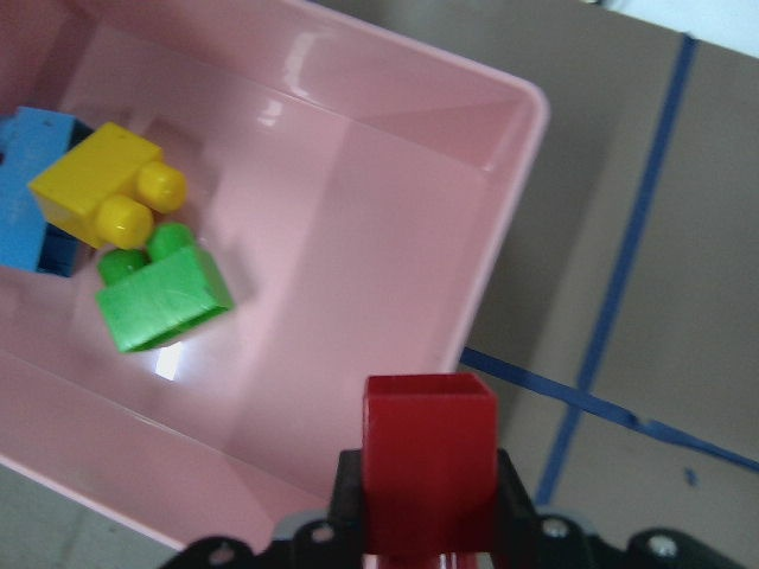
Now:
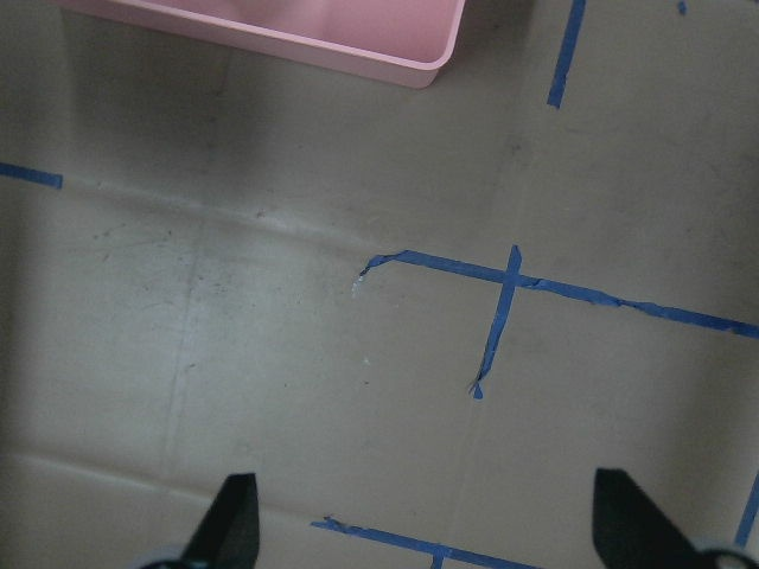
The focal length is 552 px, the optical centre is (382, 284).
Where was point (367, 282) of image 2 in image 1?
out of view
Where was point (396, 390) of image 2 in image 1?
out of view
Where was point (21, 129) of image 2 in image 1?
out of view
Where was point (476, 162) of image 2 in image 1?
out of view
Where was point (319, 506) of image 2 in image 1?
out of view
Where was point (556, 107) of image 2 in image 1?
out of view
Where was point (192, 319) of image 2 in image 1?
out of view
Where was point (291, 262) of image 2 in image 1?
out of view
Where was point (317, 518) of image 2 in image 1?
out of view
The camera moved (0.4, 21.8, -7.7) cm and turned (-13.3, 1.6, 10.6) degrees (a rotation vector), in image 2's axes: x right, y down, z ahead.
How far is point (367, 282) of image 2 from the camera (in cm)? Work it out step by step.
Same point in image 1: out of view, so can't triangulate
Depth ~ 44.9 cm
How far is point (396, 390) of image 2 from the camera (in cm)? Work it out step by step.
Same point in image 1: out of view, so can't triangulate
Depth ~ 46.0 cm
